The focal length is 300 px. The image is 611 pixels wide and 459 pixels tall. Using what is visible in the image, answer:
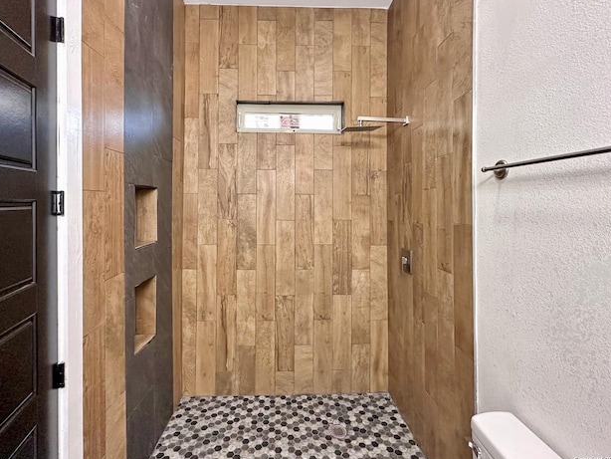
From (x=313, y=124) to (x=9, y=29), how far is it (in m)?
1.66

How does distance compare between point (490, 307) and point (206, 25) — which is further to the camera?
point (206, 25)

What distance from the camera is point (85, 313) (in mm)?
1105

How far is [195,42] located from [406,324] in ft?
7.85

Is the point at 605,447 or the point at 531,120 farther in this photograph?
the point at 531,120

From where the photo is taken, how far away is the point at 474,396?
121cm

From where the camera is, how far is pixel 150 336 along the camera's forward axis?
5.54ft

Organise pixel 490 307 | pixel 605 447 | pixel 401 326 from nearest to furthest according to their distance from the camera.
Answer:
pixel 605 447 < pixel 490 307 < pixel 401 326

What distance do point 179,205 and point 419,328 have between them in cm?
172

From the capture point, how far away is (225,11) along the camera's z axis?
7.05ft

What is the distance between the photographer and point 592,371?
0.74 meters

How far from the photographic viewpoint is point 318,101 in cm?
220

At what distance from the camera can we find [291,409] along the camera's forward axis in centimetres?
200

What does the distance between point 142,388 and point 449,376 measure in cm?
151

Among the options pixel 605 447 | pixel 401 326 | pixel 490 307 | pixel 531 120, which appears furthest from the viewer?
pixel 401 326

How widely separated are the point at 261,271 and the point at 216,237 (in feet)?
1.33

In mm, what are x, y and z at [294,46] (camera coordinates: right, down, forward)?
(-83, -1315, 2180)

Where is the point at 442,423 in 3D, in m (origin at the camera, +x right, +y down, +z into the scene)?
(0.66, 0.94, 1.46)

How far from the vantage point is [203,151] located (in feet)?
7.10

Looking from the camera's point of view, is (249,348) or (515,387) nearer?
(515,387)

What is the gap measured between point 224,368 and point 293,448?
0.74 meters

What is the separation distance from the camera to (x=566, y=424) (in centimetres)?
80

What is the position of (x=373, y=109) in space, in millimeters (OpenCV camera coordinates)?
(501, -885, 2236)
